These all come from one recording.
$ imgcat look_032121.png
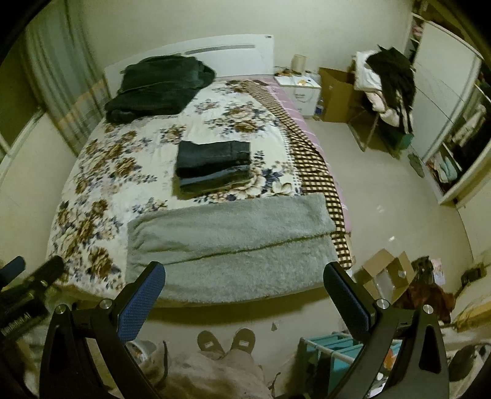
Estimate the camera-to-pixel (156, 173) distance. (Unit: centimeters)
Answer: 80.9
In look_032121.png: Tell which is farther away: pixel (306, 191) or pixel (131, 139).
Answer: pixel (131, 139)
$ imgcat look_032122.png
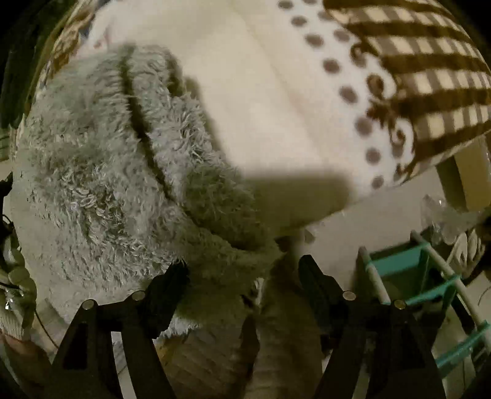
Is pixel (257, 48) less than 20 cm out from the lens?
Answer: yes
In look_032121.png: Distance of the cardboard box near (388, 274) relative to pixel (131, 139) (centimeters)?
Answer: 201.5
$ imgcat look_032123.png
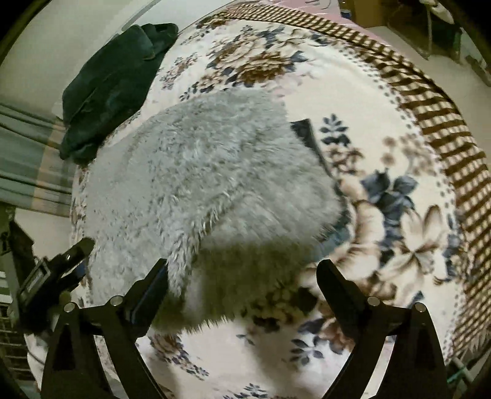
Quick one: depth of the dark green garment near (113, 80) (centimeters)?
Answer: 54.4
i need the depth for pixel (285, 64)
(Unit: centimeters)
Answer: 35.0
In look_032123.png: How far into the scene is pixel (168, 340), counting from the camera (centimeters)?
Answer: 34.9
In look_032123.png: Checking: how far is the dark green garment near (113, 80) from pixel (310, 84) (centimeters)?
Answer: 85.8
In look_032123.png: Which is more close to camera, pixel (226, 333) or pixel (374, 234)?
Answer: pixel (374, 234)
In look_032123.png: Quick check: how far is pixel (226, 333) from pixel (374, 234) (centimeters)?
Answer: 30.9
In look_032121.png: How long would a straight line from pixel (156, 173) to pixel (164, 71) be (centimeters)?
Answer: 99.2
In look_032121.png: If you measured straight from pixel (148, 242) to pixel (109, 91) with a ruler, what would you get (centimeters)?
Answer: 184.5
